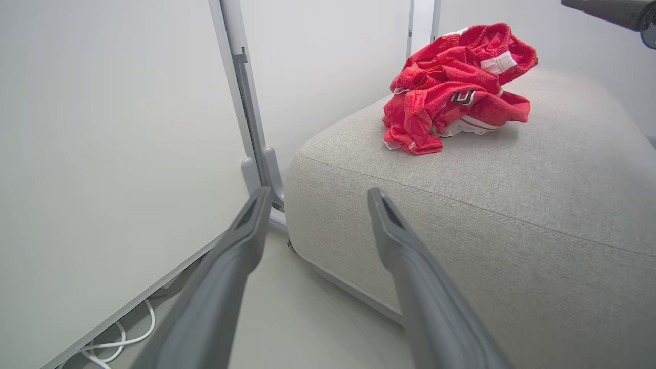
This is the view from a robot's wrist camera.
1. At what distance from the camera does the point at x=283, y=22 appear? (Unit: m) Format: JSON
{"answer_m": 0.647}
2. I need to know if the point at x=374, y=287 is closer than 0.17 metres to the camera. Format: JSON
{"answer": false}
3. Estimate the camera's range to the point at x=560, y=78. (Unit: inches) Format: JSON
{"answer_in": 24.7}
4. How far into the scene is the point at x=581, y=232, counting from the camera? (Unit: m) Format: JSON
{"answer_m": 0.234}
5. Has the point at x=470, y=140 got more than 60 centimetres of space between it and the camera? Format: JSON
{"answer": false}
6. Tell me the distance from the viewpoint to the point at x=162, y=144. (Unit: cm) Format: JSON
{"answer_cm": 48.6}
